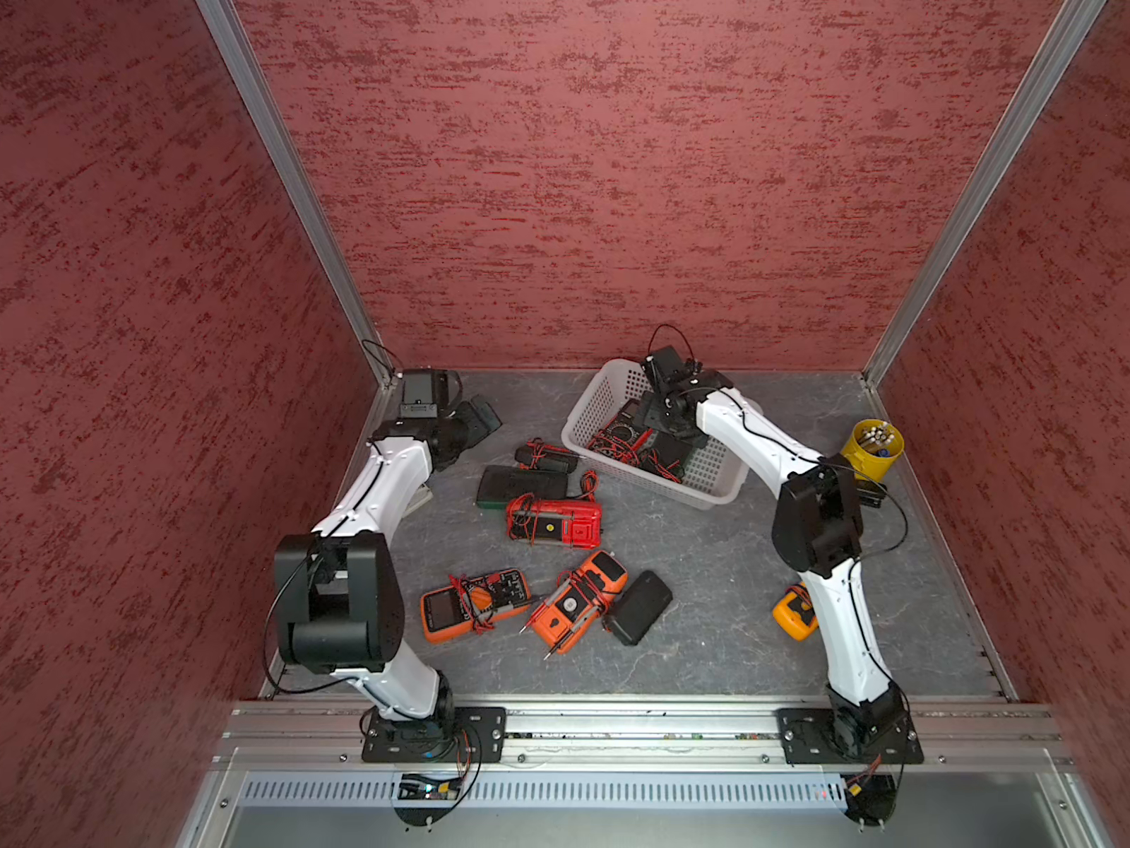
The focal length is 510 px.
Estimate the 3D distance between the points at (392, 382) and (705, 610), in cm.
88.3
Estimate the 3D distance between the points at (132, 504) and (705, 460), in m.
0.90
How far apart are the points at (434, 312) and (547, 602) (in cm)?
67.8
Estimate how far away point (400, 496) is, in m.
0.56
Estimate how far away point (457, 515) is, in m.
0.99
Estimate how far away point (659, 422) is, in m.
0.91
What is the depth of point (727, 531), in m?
0.97
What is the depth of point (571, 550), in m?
0.93
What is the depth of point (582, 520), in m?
0.90
